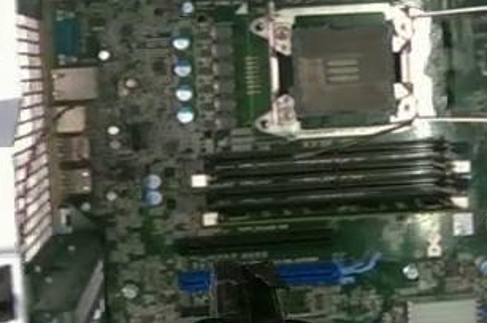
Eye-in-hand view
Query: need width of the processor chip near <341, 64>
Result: 5.8 centimetres.
